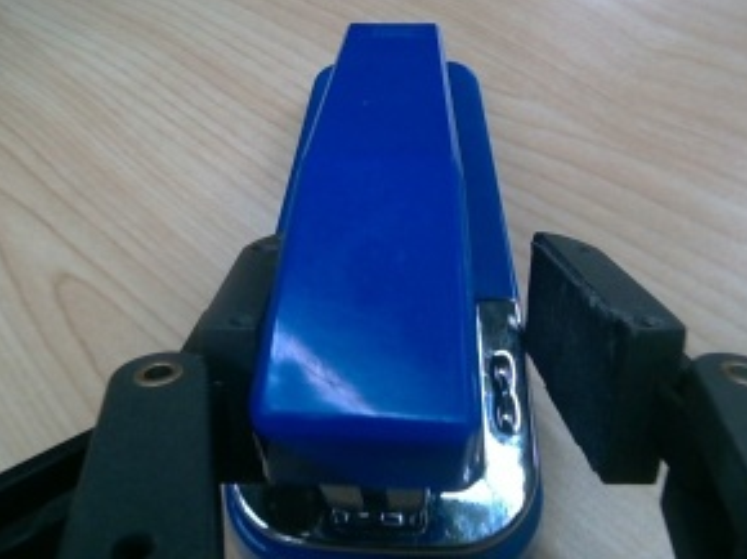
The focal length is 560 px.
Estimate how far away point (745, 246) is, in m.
0.137
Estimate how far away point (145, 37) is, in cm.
19.9
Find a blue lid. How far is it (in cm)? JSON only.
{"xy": [367, 372], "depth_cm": 5.3}
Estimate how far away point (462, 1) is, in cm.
20.3
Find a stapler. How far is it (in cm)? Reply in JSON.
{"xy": [338, 400], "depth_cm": 5.1}
